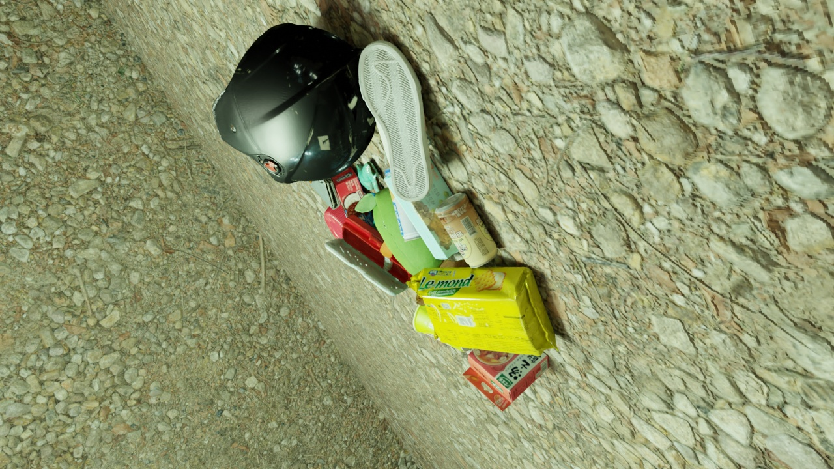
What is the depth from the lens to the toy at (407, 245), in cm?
115.3
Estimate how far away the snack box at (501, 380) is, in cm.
112.6
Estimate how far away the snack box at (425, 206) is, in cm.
102.0
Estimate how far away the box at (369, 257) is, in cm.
129.9
